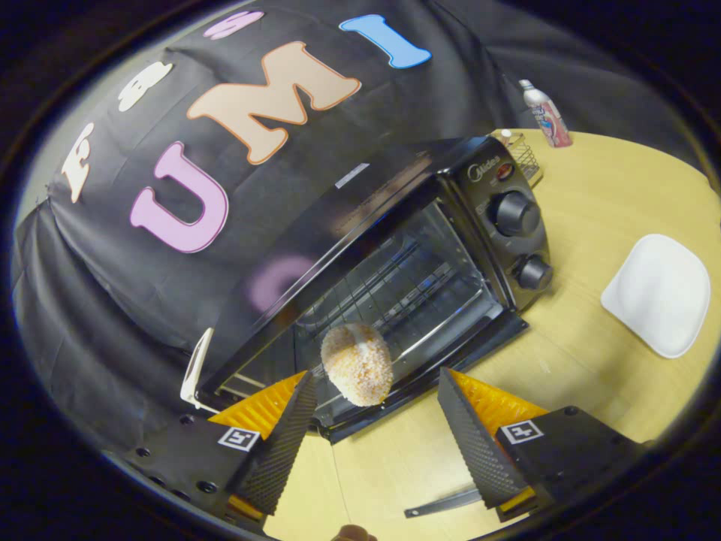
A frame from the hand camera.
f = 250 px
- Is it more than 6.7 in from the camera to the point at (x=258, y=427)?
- No.
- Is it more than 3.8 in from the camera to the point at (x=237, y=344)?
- Yes.
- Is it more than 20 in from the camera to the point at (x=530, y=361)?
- No.
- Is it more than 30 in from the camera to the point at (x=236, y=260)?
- No.
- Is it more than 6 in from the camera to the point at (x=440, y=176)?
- No.
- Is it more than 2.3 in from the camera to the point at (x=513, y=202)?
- Yes.
